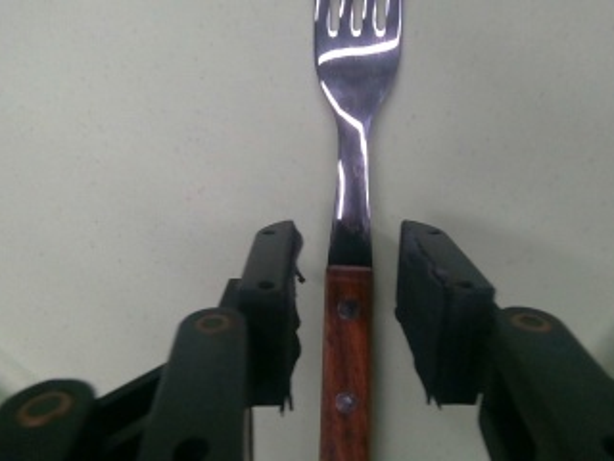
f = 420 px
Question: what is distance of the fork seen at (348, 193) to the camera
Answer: 4.7 inches

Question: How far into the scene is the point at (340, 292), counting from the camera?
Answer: 3.9 inches

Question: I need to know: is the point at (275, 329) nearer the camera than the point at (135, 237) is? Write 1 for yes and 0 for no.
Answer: 1

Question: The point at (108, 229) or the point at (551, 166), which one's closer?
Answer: the point at (551, 166)

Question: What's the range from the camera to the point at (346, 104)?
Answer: 4.6 inches

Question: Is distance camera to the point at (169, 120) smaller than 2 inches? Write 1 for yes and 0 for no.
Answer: 0

